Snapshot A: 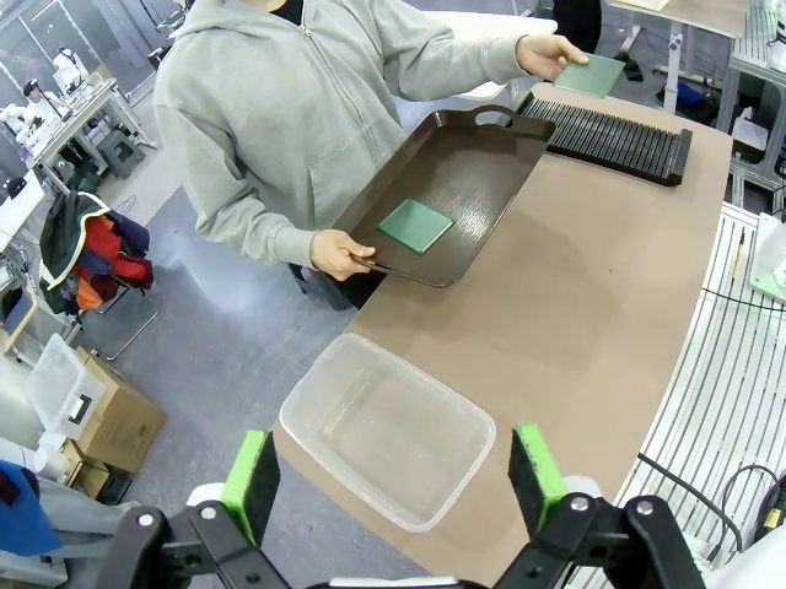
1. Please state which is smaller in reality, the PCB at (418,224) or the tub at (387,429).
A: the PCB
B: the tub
A
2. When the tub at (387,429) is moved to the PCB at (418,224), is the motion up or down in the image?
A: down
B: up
B
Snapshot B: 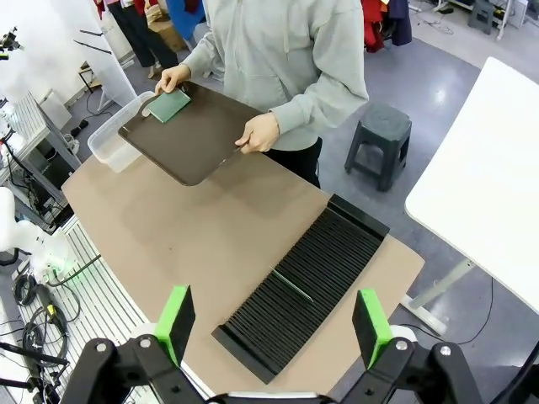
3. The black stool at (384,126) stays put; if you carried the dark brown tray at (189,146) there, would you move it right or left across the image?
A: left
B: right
B
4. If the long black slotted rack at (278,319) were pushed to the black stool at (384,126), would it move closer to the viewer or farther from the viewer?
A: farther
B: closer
A
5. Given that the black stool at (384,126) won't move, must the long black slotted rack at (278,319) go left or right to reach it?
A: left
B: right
B
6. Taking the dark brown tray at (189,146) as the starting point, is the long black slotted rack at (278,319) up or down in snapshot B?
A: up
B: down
B
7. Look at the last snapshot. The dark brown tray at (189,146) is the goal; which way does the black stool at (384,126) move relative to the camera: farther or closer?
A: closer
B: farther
A
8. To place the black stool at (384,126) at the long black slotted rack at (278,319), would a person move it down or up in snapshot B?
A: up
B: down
B
